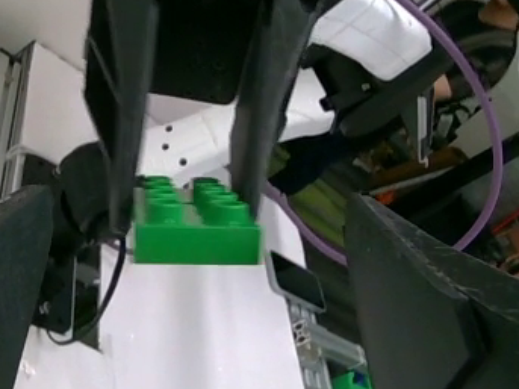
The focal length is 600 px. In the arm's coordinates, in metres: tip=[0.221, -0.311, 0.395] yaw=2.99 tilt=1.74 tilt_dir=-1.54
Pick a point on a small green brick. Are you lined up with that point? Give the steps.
Small green brick: pixel (198, 226)
Where the gripper would land if lowered straight down: (184, 210)
Error right in the picture ≈ 0.001 m
Error up in the picture ≈ -0.007 m
Picture right, in the arm's axes = (cos(yaw), sin(yaw)) = (cos(2.99), sin(2.99)) = (-0.989, 0.151)
Picture up, in the arm's axes = (-sin(yaw), cos(yaw)) = (-0.151, -0.989)
Move = error right * picture right + error up * picture up = 0.001 * (-0.989, 0.151) + (-0.007) * (-0.151, -0.989) = (0.000, 0.007) m
Target = tip + move = (0.221, -0.311) + (0.000, 0.007) = (0.221, -0.304) m
Length of the move = sqrt(0.000^2 + 0.007^2) = 0.007 m
Lined up (within 0.02 m)? 0.007 < 0.02, so yes
